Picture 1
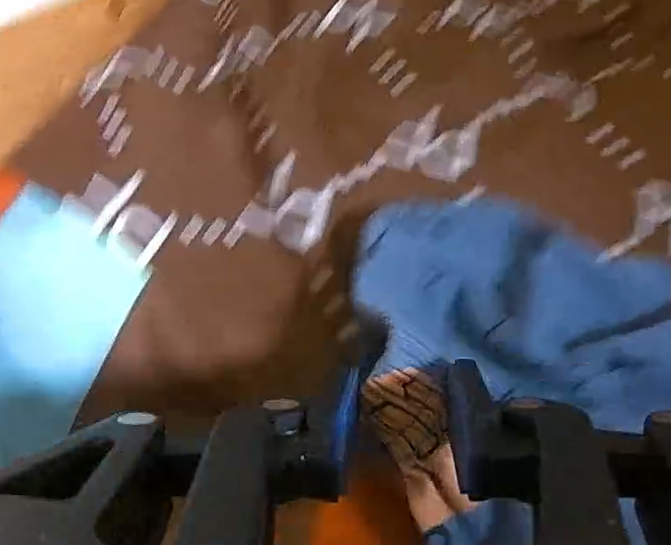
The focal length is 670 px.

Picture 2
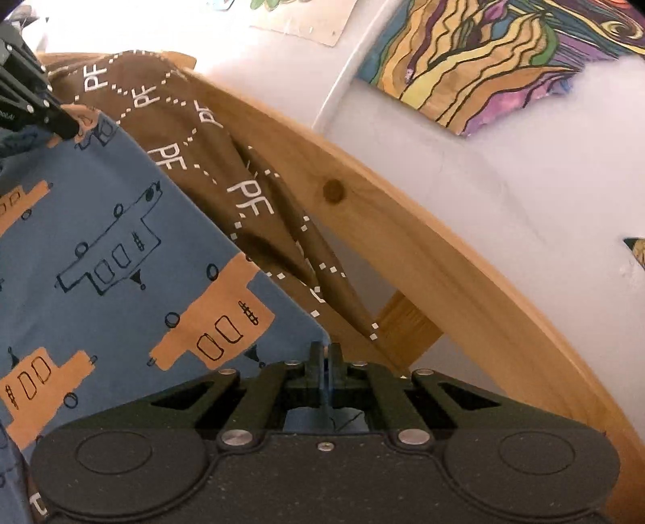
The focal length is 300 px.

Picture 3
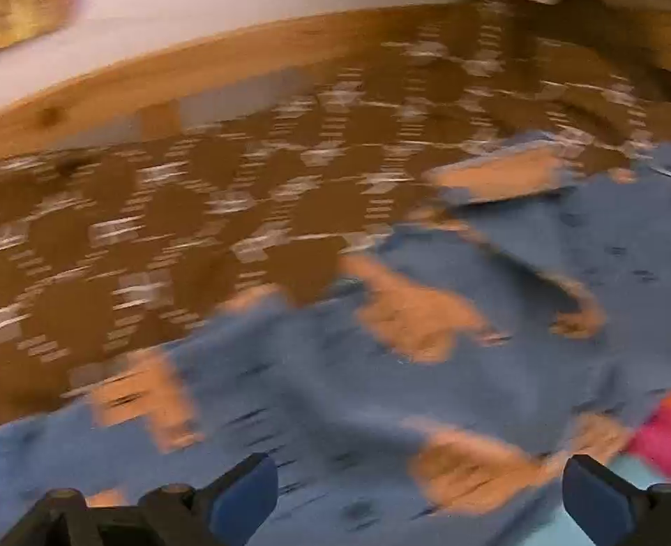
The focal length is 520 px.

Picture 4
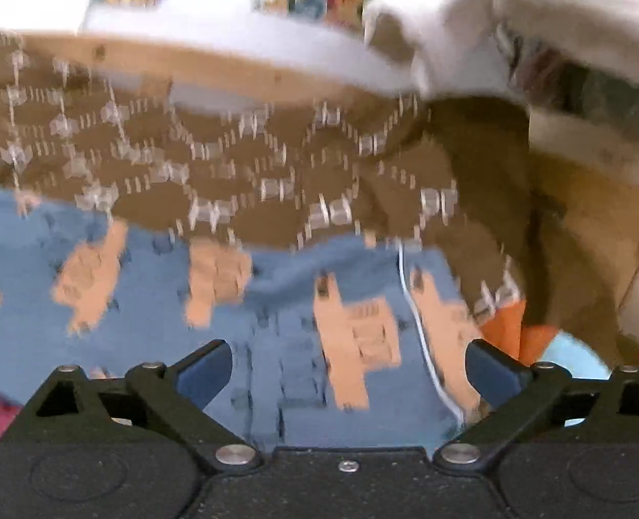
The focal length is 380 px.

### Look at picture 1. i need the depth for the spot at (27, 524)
Estimated at 6.8 cm.

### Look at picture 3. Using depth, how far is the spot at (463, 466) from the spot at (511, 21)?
I get 45.8 cm.

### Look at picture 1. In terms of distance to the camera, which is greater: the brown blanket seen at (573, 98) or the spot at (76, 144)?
The brown blanket seen at (573, 98) is the more distant one.

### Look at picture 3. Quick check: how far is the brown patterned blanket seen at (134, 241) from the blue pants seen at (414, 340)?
roughly 24.0 cm

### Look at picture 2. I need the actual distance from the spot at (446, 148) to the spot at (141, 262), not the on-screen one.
I get 24.7 cm.

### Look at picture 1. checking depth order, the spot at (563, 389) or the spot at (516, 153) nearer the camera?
The spot at (563, 389) is nearer.

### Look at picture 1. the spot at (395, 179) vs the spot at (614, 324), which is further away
the spot at (395, 179)

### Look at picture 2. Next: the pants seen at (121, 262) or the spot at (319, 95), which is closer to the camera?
The pants seen at (121, 262) is closer.

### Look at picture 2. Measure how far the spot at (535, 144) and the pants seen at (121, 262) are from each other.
I'd say 30.8 cm.

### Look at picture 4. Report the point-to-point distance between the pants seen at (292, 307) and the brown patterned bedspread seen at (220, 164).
roughly 21.7 cm

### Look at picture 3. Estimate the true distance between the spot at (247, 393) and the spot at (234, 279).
Close to 9.5 cm.

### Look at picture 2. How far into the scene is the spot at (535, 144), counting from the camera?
Approximately 18.0 cm.

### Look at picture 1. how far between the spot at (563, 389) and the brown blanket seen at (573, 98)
13.8 cm or so.

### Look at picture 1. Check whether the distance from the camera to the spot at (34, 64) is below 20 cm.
Nope.

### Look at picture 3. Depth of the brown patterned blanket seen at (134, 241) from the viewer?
Maybe 38.4 cm.

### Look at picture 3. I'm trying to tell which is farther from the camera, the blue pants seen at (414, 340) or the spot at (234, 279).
Looks like the spot at (234, 279).

